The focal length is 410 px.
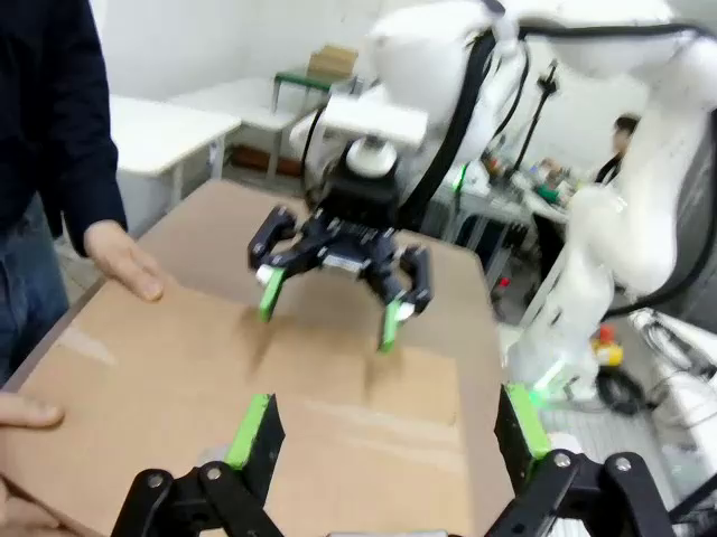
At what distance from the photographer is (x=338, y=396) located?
32.0 centimetres

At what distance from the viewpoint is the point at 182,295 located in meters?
0.36

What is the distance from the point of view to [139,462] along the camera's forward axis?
0.22 meters

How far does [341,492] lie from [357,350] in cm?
14.4

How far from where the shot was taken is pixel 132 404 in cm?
25.5

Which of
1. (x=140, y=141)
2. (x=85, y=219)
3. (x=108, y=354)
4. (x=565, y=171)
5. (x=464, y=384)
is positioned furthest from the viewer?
(x=565, y=171)

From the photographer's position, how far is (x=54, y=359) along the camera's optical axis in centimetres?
25.5

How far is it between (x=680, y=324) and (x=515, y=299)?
125.9 centimetres

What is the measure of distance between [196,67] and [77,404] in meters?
2.42

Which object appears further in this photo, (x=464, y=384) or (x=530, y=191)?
(x=530, y=191)

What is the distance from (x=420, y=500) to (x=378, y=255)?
0.640 ft

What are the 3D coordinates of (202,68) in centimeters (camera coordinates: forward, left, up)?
(217.5, 97.0, 128.1)

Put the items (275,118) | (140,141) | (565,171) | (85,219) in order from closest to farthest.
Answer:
(85,219), (140,141), (275,118), (565,171)

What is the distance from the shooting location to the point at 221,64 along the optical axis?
240.0 cm

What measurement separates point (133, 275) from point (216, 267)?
22.9 centimetres

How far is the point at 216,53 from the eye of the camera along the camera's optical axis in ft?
7.53

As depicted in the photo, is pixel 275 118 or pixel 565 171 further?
pixel 565 171

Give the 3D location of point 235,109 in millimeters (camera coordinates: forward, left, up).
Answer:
(1681, 555, 750)

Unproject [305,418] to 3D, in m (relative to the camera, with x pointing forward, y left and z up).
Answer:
(0.293, 0.040, -0.109)

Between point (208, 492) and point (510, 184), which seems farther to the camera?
point (510, 184)

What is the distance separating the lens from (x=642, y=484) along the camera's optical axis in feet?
0.23

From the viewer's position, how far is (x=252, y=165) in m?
2.84

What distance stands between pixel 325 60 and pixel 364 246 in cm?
252.4
